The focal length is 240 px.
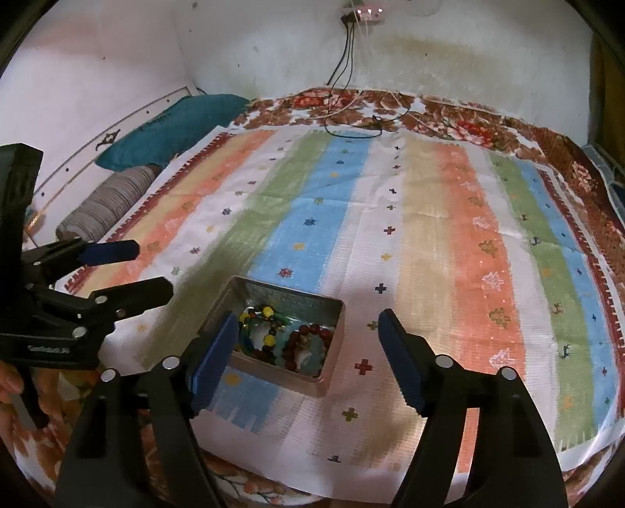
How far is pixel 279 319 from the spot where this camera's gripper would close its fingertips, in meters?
0.179

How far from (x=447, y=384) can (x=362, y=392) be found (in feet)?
0.635

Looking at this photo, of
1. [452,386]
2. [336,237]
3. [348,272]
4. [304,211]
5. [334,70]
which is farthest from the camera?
[334,70]

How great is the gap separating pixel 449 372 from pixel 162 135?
1009 mm

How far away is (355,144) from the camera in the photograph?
63.3cm

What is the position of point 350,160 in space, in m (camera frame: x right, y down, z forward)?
(0.099, -0.239, 0.570)

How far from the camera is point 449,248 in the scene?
35.1 centimetres

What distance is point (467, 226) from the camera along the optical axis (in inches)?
14.87

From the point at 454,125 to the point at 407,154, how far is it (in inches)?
13.21

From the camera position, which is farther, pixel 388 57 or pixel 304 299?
pixel 388 57

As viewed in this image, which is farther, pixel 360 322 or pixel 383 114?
pixel 383 114

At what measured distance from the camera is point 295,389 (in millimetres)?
229

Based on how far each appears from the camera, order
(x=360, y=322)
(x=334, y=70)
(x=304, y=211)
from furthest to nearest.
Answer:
(x=334, y=70) → (x=304, y=211) → (x=360, y=322)

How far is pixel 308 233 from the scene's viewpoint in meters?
0.415

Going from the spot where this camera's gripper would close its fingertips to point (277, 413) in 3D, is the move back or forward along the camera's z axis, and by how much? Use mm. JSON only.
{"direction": "forward", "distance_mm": 88}

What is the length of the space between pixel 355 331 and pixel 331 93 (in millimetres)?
1000

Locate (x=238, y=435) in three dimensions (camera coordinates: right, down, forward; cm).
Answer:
(-7.7, 19.0, 19.2)

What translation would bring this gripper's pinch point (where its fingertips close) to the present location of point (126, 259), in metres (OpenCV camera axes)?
(-0.166, -0.033, 0.038)

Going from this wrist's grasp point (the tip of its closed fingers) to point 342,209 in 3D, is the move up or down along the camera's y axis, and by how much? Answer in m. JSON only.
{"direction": "up", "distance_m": 0.123}

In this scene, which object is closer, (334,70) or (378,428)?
(378,428)

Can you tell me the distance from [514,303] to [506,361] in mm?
101

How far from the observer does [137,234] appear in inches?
18.85

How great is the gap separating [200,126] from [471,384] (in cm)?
105.7

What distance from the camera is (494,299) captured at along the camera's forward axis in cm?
27.9

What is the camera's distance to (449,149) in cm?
58.3

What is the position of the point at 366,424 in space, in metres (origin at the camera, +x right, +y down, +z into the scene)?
(0.056, 0.174, 0.199)

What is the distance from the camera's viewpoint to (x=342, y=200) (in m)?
0.460
